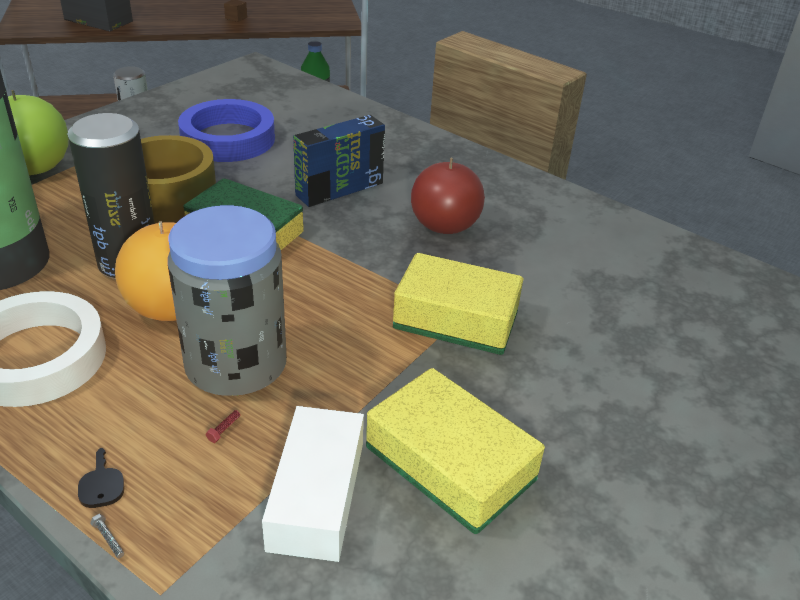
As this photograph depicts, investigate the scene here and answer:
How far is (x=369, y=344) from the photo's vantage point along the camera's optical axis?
652 millimetres

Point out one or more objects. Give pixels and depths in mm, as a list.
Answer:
- jar (228,299): 538 mm

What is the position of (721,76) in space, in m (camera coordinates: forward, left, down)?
(2.823, -1.112, -0.773)

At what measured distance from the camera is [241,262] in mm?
527

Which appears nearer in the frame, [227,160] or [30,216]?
[30,216]

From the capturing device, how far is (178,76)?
2.608 m

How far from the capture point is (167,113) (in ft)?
3.115

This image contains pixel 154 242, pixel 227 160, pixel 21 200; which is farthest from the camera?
pixel 227 160

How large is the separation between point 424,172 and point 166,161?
0.263 m

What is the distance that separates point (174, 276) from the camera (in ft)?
1.776

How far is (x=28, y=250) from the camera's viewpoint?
684 millimetres

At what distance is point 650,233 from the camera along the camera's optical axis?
0.800m

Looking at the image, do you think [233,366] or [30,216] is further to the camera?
[30,216]

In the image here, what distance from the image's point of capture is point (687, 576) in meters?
0.501

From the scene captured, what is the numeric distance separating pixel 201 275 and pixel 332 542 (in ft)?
0.617

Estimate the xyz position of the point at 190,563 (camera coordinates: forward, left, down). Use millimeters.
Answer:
(491, 126, 158)

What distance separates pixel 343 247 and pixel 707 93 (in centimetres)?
231.3

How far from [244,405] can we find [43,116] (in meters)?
0.397
